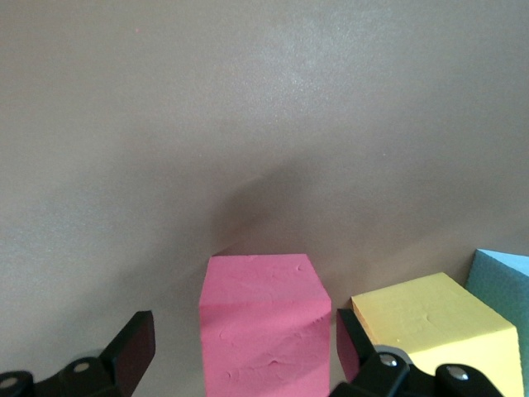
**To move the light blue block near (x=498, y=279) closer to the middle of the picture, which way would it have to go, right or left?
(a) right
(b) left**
b

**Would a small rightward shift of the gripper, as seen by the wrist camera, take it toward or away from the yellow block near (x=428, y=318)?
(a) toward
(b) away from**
a

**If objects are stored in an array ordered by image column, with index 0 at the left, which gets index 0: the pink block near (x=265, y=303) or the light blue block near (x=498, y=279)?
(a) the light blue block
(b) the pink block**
b

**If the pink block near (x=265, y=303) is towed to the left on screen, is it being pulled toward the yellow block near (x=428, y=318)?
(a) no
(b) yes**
a

